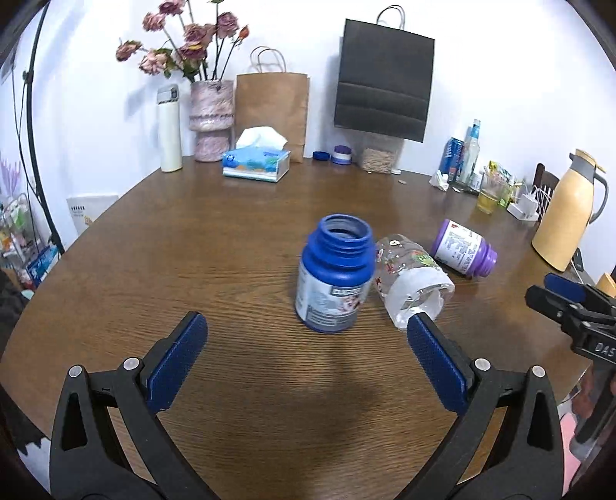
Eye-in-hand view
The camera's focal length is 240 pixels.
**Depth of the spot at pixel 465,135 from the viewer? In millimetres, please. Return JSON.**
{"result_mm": 658}

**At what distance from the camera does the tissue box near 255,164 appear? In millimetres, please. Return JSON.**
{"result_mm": 479}

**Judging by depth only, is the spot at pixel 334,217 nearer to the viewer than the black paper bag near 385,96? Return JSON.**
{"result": true}

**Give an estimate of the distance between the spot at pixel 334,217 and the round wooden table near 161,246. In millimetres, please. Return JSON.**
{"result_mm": 246}

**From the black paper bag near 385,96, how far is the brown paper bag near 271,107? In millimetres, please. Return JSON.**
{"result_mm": 308}

